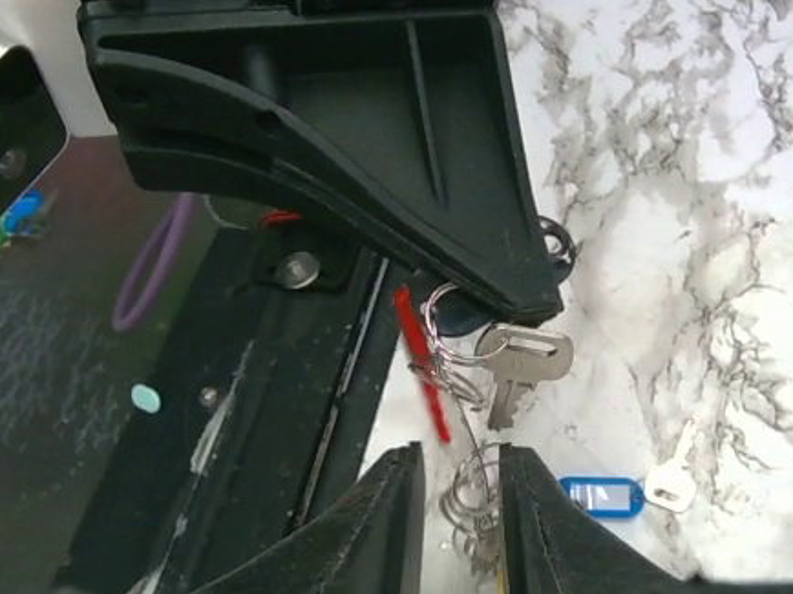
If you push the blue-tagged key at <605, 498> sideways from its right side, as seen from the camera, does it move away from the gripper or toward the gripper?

toward the gripper

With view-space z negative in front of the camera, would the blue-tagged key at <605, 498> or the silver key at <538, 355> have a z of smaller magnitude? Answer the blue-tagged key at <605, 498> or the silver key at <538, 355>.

the silver key

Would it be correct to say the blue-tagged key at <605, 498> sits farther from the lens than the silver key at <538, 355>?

yes

